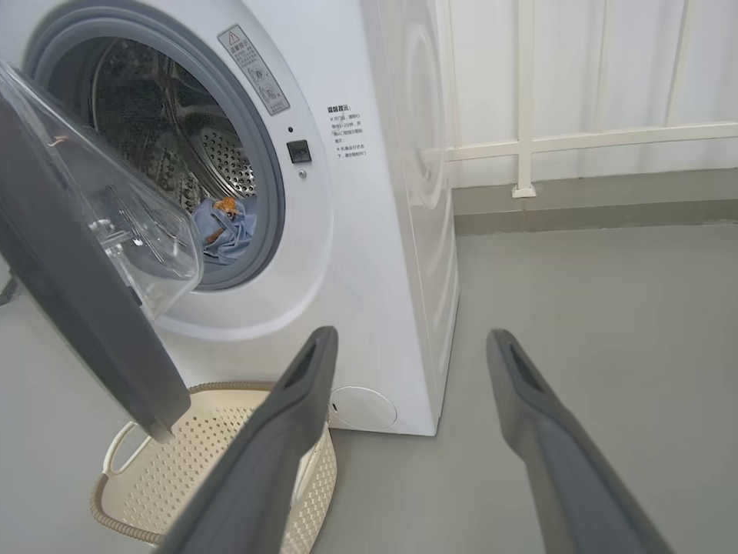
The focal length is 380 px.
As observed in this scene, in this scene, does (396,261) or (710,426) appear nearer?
(396,261)

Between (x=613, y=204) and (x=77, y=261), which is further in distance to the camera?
(x=613, y=204)

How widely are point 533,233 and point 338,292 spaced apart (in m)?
0.765

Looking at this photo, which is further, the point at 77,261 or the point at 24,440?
the point at 24,440

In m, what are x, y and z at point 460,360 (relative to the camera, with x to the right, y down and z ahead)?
(0.167, 0.151, 0.669)

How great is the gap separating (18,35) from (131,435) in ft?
1.572

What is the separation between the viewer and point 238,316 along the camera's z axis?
1.737 feet

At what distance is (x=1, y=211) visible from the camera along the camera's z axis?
0.188 m

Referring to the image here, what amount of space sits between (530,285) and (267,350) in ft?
1.894

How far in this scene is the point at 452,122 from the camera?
100.7cm

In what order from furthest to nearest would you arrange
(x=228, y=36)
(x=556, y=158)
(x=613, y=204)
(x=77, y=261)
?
(x=556, y=158) > (x=613, y=204) > (x=228, y=36) > (x=77, y=261)

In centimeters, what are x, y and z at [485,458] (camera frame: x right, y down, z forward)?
(16.1, 25.0, 50.4)

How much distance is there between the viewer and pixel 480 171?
1.088m

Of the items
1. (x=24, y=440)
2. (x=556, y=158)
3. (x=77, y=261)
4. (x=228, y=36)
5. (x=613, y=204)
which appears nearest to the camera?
(x=77, y=261)

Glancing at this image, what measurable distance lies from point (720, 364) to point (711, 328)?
0.090 metres

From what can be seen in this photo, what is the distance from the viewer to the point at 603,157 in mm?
1021

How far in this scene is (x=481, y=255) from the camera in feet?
3.175

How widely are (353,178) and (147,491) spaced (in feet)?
1.671

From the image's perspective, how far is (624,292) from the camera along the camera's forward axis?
72.1 centimetres

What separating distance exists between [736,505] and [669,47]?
0.958m

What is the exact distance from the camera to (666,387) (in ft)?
1.712

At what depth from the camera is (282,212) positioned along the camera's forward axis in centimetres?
42.4

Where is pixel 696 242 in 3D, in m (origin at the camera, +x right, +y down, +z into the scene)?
(0.770, -0.080, 0.807)
